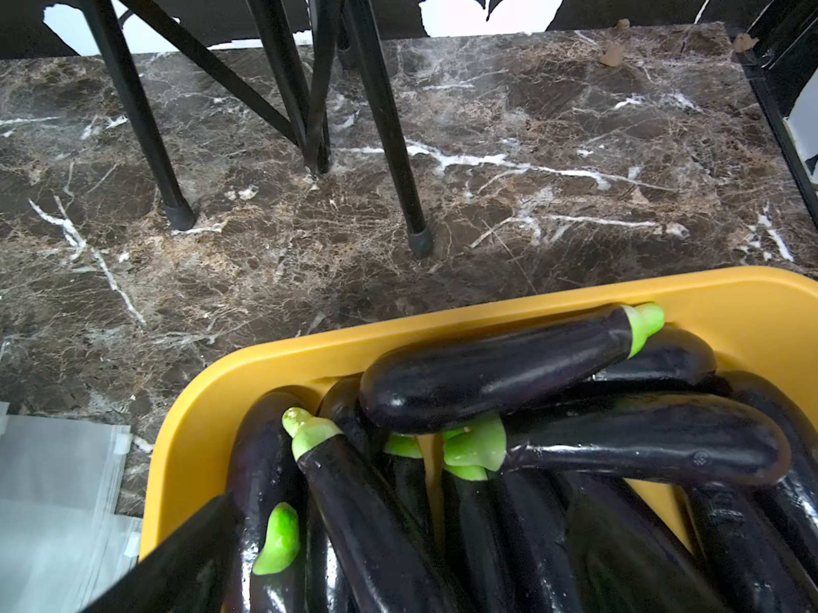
Robot hand: nearer to the yellow tray seen at (x=779, y=326) or to the dark glossy eggplant seen at (x=763, y=580)?
the dark glossy eggplant
